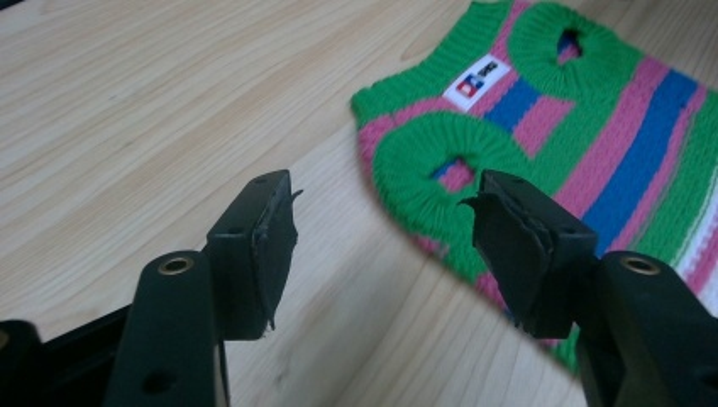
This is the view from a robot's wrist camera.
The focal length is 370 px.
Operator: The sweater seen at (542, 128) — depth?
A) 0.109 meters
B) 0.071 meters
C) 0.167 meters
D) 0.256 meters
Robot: C
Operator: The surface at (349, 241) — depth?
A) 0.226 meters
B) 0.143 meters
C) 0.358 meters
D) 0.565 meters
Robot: B
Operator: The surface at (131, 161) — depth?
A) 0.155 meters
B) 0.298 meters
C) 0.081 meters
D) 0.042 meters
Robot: A
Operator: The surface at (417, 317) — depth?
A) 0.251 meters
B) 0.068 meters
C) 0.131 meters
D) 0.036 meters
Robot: C
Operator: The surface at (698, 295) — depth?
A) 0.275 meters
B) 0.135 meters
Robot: B
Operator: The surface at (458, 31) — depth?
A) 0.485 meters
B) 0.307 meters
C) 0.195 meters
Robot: C
